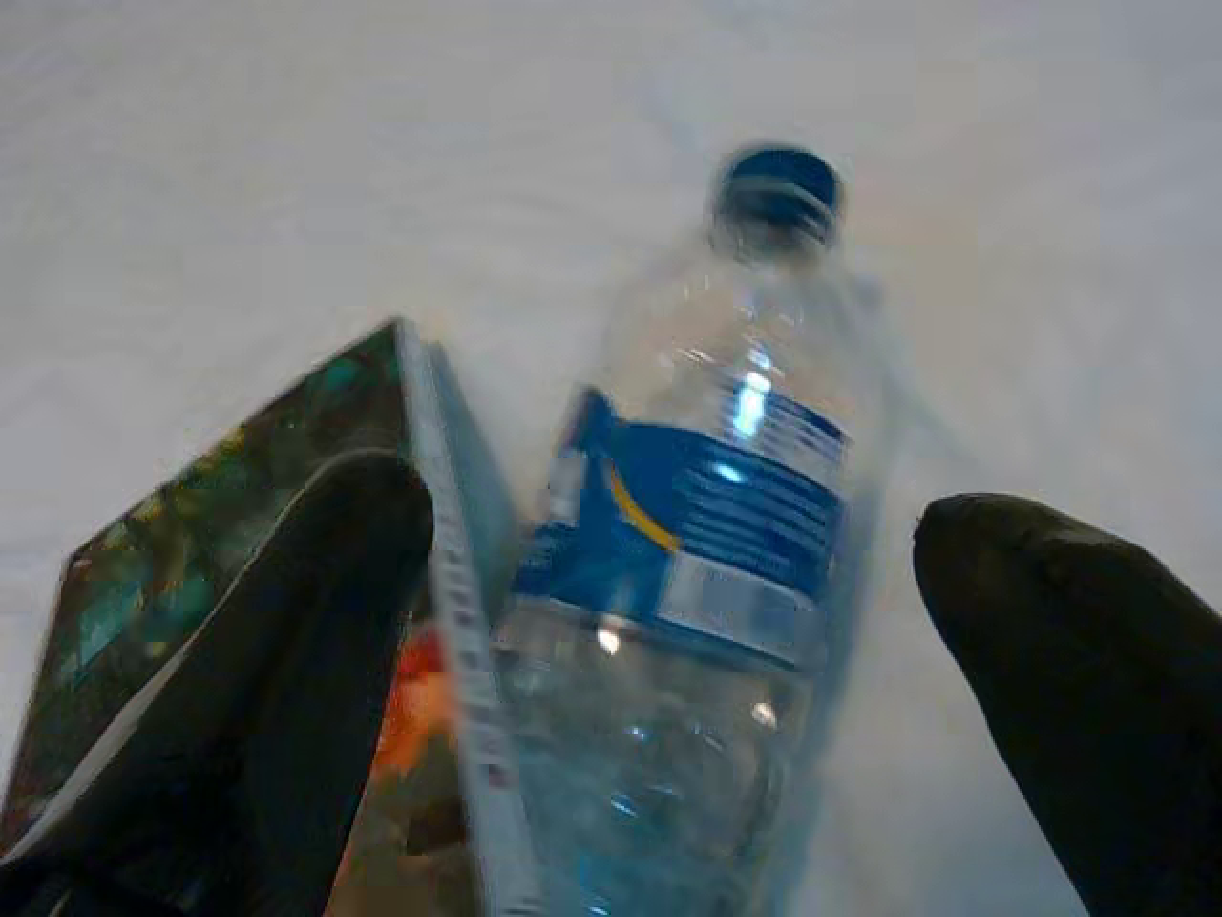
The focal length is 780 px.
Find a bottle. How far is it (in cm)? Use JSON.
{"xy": [663, 629], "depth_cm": 14.9}
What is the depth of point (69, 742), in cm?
20.4
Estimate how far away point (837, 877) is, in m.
0.139
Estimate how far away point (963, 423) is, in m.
0.173
